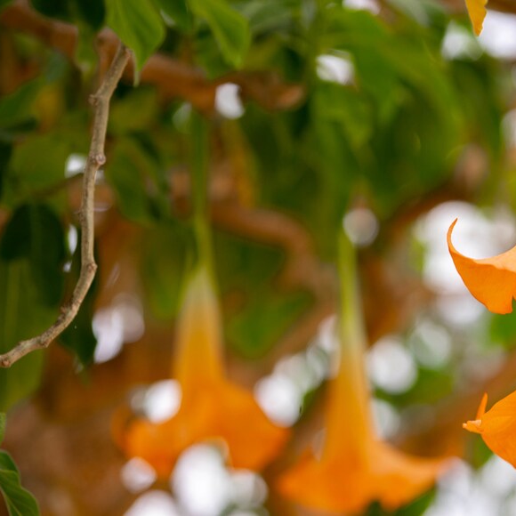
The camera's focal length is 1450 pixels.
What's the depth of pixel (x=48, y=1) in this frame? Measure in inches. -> Roughly 44.2 in.
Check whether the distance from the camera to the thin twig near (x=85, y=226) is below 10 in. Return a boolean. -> False
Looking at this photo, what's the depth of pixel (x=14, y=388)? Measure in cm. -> Roughly 123.0 cm.
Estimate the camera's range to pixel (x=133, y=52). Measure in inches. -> Roughly 39.7 in.
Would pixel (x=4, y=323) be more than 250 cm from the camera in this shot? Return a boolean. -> False
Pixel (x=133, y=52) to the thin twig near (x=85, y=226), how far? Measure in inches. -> Roughly 6.1 in.
